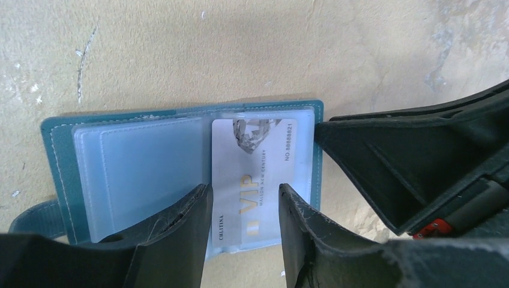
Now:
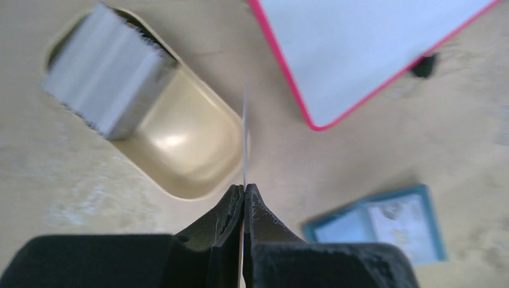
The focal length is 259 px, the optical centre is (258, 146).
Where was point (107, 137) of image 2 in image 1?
out of view
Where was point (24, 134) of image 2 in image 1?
out of view
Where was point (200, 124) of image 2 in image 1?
out of view
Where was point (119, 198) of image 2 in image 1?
out of view
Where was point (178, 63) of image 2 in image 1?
out of view
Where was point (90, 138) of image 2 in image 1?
out of view
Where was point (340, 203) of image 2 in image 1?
[174, 98]
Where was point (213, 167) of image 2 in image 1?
out of view
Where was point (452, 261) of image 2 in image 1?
hidden
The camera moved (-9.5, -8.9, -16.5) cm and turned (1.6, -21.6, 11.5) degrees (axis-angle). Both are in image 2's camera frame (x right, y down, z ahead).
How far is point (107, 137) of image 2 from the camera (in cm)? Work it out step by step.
Match in image 1: out of view, so can't triangulate
Estimated depth ≈ 21.7 cm
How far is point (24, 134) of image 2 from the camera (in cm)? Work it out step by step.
Match in image 1: out of view, so can't triangulate
Estimated depth ≈ 25.7 cm
